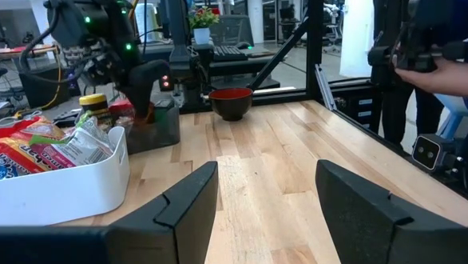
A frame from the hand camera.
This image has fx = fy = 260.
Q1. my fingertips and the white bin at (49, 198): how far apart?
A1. 34.8cm

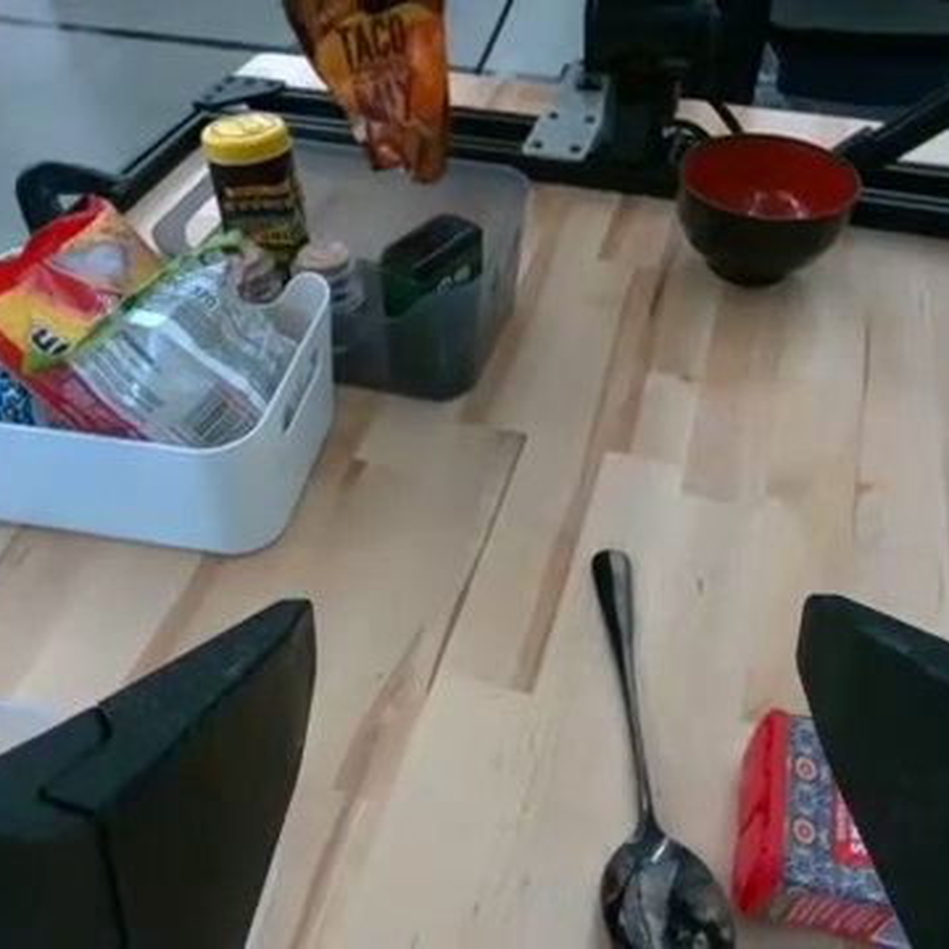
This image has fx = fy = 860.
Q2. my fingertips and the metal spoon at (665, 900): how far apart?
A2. 23.7cm

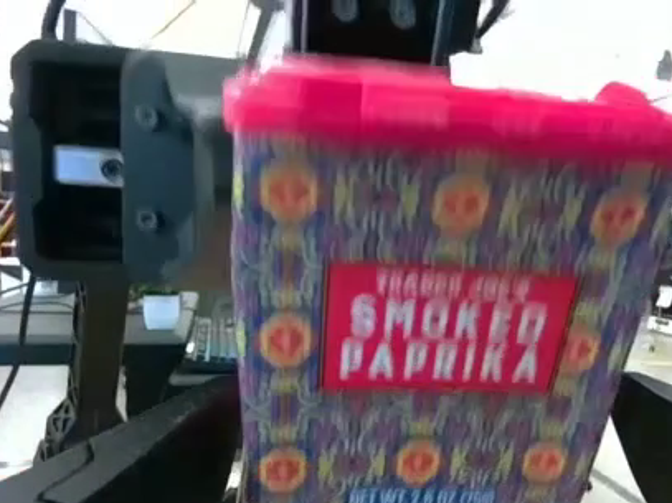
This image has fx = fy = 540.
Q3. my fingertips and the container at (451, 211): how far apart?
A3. 4.9cm

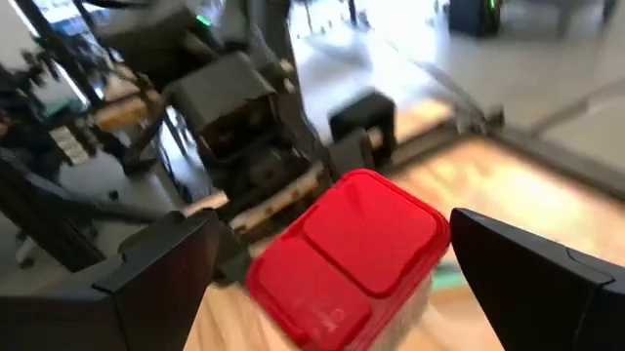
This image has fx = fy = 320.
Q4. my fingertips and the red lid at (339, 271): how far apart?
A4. 1.6cm

